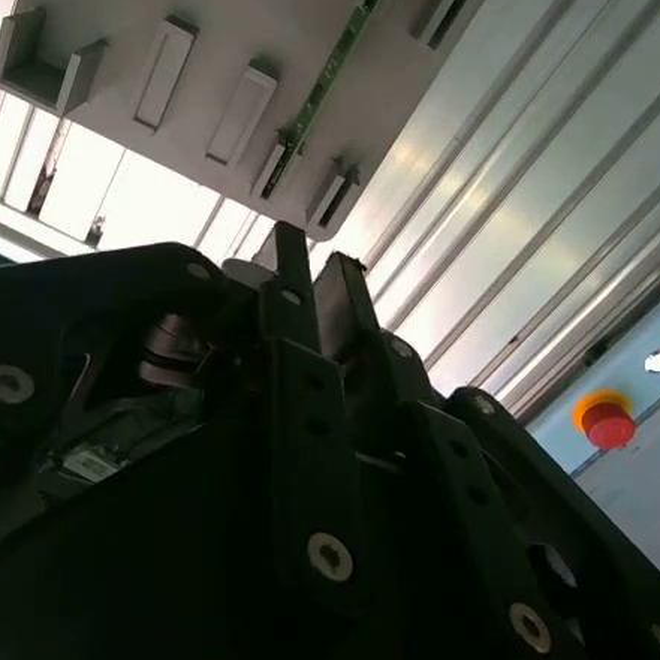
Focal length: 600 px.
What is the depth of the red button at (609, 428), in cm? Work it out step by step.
Actual size: about 2.9 cm
Opposite edges: (609, 403), (609, 448)
Size in the image = 448 - 403 = 45 px
Depth = focal length * actual size / size in the image = 600 * 2.9 / 45 = 38.7 cm
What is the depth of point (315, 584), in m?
0.062
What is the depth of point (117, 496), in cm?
6.9
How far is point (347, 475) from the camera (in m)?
0.079
